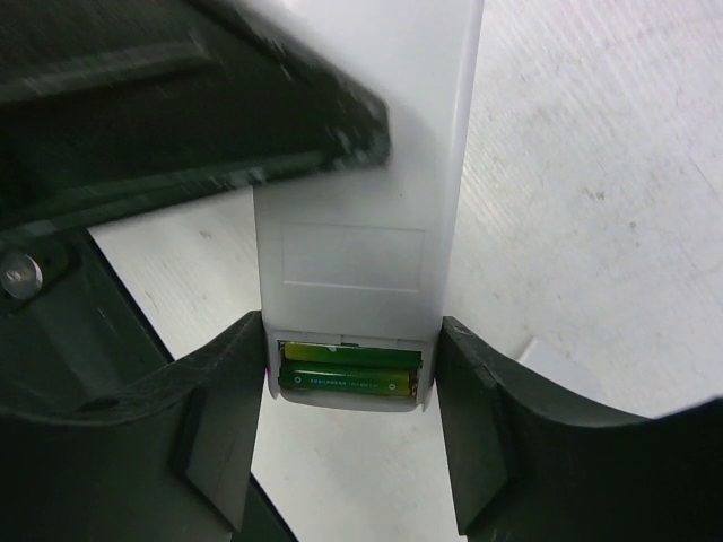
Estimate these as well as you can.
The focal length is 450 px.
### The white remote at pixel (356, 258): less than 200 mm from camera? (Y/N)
Y

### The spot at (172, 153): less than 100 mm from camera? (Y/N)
Y

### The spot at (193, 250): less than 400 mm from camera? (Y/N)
Y

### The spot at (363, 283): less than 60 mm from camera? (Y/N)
N

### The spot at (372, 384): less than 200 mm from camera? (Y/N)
Y

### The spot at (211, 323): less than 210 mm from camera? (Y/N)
N

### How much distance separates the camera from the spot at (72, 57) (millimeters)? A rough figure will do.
About 72 mm

